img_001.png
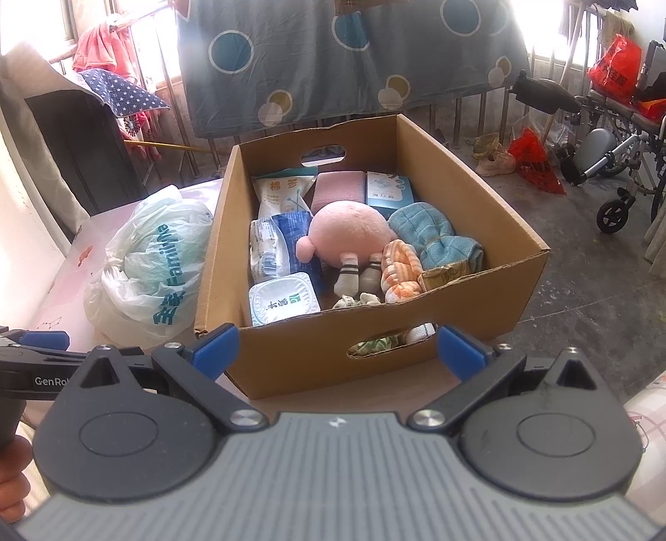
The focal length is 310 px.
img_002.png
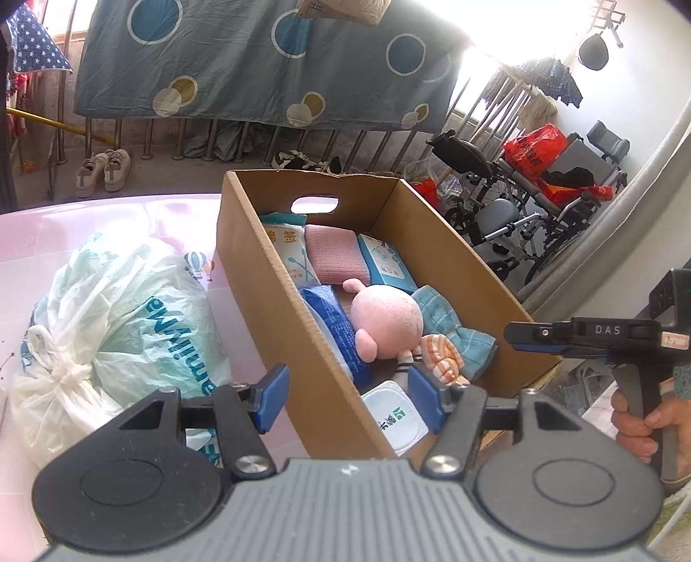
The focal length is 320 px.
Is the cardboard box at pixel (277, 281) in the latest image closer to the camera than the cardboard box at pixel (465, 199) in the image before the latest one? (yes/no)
Yes
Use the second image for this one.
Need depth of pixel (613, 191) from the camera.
Approx. 116.2 cm
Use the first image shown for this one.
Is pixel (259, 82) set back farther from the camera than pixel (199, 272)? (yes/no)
Yes
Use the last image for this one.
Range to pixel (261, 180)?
Approx. 38.6 cm
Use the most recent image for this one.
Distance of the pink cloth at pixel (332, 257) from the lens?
Approx. 44.6 cm
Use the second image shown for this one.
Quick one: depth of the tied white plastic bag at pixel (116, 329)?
Approx. 20.5 cm
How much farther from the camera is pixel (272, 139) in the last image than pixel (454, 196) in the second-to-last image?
100.3 cm
